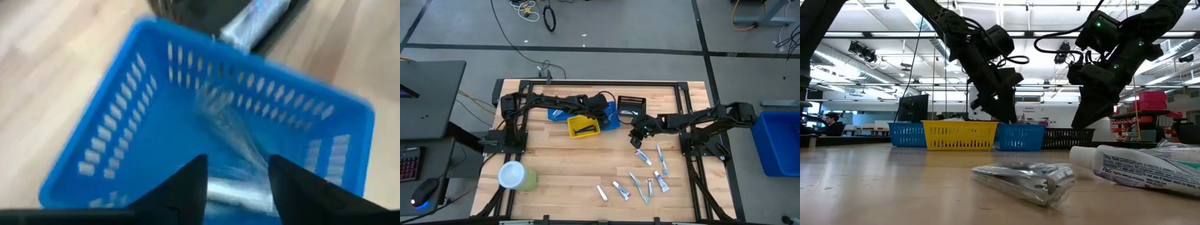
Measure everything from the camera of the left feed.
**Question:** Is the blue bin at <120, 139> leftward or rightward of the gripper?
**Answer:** Left

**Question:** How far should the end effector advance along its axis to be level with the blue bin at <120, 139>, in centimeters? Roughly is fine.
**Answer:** Approximately 4cm

